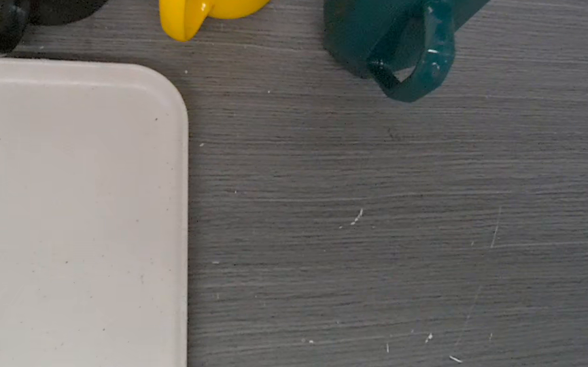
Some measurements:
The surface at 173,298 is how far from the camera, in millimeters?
approx. 241 millimeters
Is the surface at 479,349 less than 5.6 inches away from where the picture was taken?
nope
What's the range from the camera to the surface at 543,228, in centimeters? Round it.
approx. 31 centimeters
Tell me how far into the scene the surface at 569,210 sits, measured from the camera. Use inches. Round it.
approx. 13 inches
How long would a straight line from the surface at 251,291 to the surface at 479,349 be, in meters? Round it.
approx. 0.14 meters
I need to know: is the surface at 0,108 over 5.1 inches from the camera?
yep
